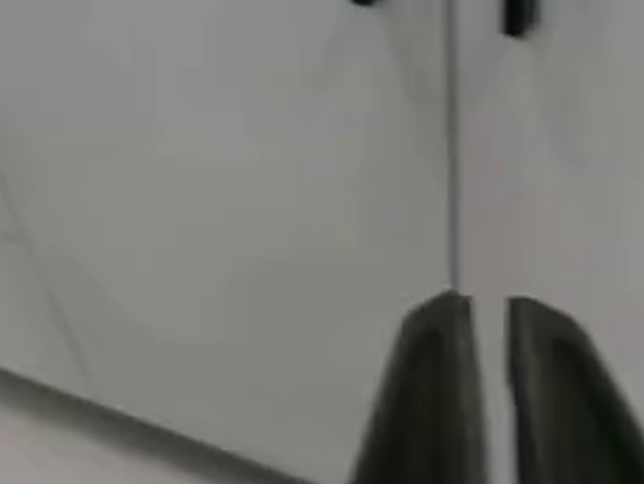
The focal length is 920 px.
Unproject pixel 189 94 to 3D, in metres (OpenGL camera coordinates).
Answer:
(-0.080, 0.091, -0.599)

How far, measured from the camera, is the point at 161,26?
1.887 ft

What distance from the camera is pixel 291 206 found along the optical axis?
615 millimetres

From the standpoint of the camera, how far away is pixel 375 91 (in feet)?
1.710

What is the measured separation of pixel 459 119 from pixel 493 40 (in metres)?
0.053

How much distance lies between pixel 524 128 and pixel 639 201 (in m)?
0.072

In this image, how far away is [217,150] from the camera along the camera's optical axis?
2.027 ft

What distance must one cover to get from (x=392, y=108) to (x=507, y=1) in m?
0.113

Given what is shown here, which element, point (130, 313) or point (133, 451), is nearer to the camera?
point (130, 313)

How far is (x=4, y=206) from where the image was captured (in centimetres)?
79.5

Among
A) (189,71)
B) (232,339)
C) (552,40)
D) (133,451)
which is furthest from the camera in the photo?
(133,451)

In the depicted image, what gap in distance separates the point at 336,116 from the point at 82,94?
0.647 feet

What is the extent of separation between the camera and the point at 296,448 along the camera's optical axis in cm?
82.1

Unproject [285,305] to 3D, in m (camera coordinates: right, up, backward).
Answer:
(-0.025, -0.048, -0.689)

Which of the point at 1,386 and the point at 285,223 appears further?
the point at 1,386

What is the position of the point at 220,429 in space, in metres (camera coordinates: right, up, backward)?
(-0.094, -0.177, -0.867)

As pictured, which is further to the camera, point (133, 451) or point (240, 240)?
point (133, 451)

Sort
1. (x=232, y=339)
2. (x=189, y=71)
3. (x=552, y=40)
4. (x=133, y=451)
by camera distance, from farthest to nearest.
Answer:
(x=133, y=451) → (x=232, y=339) → (x=189, y=71) → (x=552, y=40)

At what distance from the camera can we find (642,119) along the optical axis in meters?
0.446

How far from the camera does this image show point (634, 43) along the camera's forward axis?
0.426m

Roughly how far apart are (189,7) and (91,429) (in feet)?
2.039

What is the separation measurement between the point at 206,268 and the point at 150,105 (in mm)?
138

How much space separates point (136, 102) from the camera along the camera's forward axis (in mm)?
628
